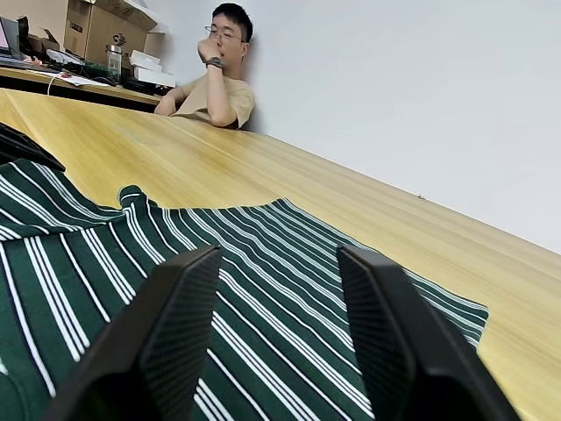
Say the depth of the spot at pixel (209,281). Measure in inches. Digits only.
3.6
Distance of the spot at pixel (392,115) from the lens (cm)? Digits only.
72.5
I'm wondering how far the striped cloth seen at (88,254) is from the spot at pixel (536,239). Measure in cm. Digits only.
78.8
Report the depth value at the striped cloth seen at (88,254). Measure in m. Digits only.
0.197
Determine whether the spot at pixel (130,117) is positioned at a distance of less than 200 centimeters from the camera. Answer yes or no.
Yes.
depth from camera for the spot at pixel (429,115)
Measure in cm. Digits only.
66.9
